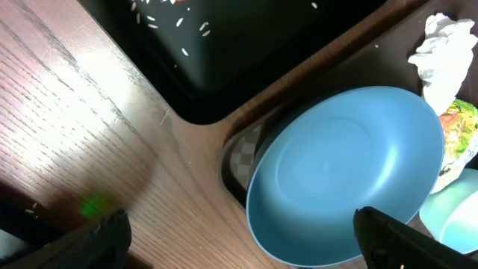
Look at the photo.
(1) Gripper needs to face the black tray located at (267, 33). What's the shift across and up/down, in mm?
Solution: right by 22 mm; up by 59 mm
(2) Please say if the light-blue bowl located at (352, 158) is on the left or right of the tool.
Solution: right
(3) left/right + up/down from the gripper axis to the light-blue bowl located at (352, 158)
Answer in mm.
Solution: right by 125 mm; down by 70 mm
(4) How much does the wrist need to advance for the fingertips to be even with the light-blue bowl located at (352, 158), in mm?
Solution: approximately 161 mm
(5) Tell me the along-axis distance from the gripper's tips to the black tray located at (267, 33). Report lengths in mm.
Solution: approximately 146 mm
